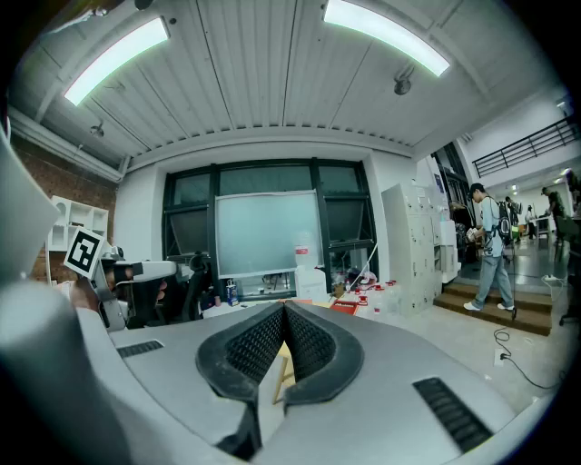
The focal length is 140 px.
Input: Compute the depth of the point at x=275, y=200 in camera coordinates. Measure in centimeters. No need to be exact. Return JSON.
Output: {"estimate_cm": 203}
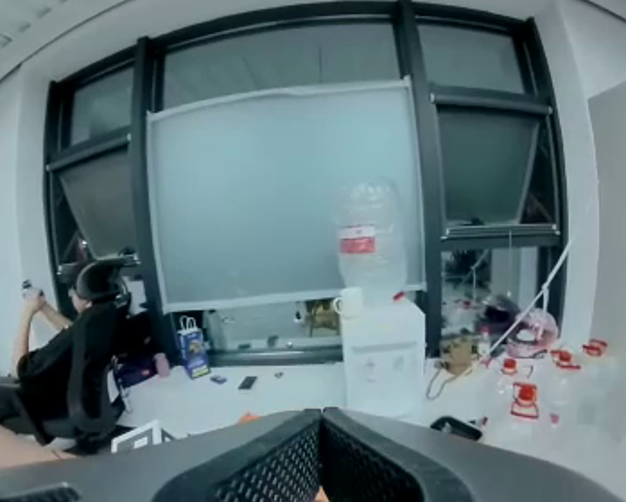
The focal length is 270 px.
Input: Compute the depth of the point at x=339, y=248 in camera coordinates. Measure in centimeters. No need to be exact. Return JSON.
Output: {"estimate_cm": 100}
